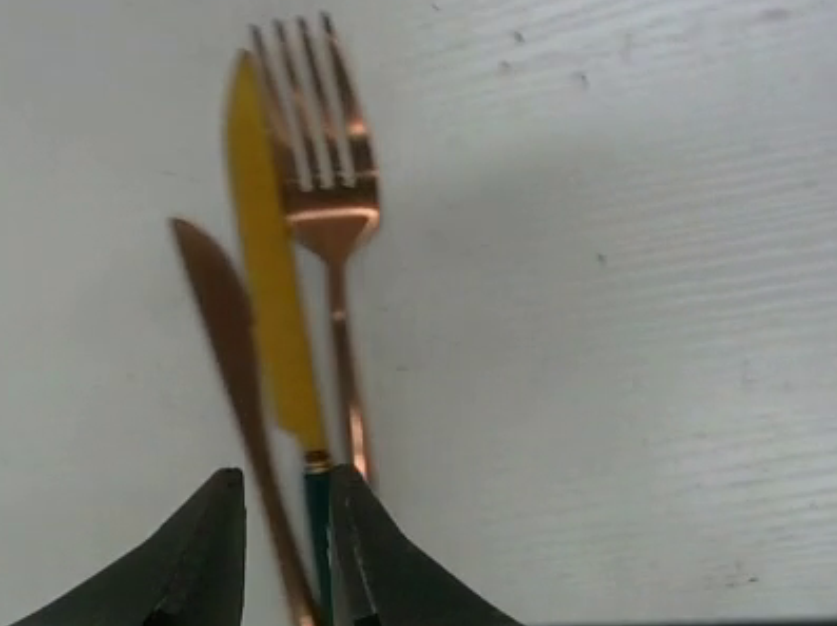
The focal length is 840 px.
**from the fingertips, is the gold knife seen at (273, 266) under 200 millimeters away
Reply YES or NO. Answer 'NOT_FOUND' if you can't see it.**
YES

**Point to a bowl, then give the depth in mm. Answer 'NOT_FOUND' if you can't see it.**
NOT_FOUND

**Robot, is the copper knife seen at (220, 319) under 50 millimeters from your finger tips? Reply YES or NO. Answer 'NOT_FOUND' if you can't see it.**
NO

**Find a copper fork. Give the pixel, then the depth in mm. Answer 'NOT_FOUND' if you can't see it.**
(315, 140), 216 millimeters

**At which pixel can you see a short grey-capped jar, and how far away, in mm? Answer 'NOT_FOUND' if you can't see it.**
NOT_FOUND

